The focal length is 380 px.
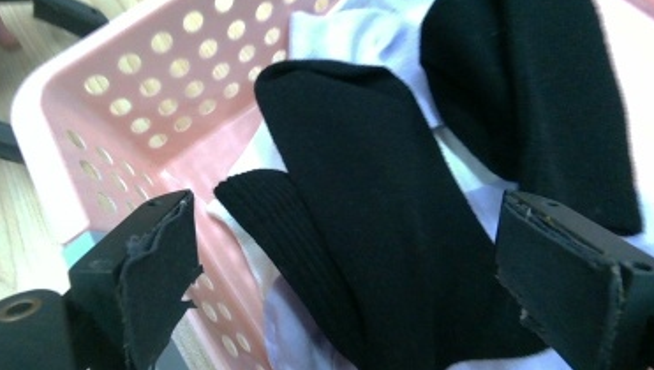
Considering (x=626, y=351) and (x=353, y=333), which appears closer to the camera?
(x=626, y=351)

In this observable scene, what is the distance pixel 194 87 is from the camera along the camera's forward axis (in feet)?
0.58

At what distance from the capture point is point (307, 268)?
5.18 inches

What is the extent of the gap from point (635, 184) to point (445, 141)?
3.13 inches

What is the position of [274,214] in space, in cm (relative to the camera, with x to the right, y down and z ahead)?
(-1.9, 1.0, 13.5)

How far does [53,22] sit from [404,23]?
206 mm

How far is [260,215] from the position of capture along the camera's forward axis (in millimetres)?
134

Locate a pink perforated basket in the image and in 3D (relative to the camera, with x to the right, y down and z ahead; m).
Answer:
[104,101], at (-0.091, -0.034, 0.152)

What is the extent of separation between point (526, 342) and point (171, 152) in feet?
0.60

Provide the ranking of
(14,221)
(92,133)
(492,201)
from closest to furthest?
(92,133), (492,201), (14,221)

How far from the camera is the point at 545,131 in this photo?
0.469 feet

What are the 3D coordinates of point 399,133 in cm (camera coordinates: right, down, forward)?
(2.9, -2.1, 15.8)

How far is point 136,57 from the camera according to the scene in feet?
0.48

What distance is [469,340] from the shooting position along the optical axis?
0.15 m

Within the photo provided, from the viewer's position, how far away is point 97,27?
22.1 centimetres

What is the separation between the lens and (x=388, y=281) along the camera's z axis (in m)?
0.13

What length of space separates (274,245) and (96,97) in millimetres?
94

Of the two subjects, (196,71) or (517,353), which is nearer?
(517,353)
